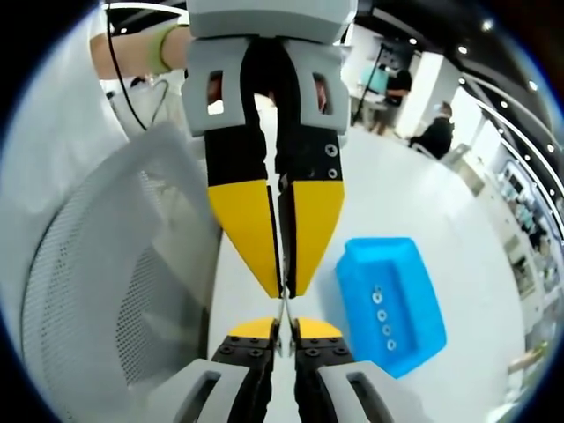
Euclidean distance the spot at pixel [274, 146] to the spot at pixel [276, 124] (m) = 0.162
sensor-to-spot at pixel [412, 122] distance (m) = 2.593
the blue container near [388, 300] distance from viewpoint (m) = 0.225
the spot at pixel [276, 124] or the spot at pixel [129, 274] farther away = spot at pixel [276, 124]
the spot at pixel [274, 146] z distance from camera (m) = 0.429
